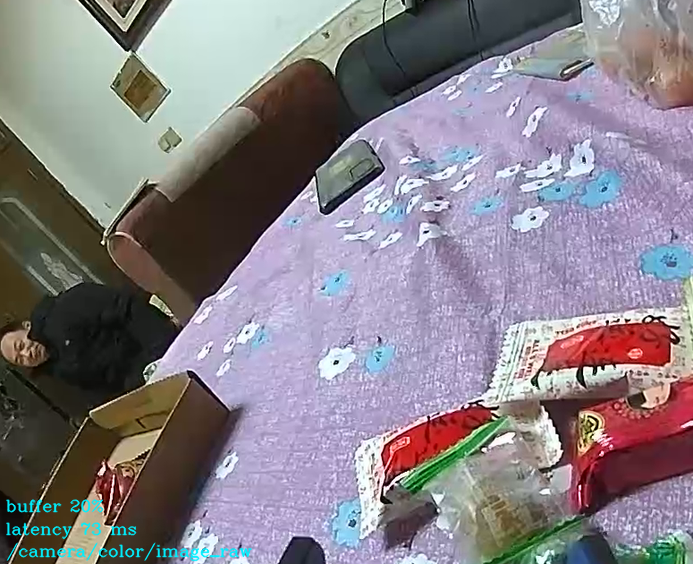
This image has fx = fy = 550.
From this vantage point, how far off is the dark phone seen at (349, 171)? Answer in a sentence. It's roughly 0.59 meters from the lens.
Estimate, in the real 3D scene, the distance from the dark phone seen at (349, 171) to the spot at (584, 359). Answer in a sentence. I'd say 0.46 meters.
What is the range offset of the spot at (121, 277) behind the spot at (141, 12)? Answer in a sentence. That's about 1.23 meters.
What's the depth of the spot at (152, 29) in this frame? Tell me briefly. 2.17 meters, roughly.
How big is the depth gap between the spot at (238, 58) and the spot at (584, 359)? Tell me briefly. Roughly 1.96 meters.
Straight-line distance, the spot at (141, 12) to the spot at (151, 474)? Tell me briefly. ~2.40 meters
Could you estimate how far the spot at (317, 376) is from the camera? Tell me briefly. Roughly 0.30 meters from the viewpoint.
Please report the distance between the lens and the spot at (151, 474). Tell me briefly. Depth: 0.29 meters.
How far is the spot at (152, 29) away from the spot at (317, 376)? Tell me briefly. Looks like 2.39 meters.
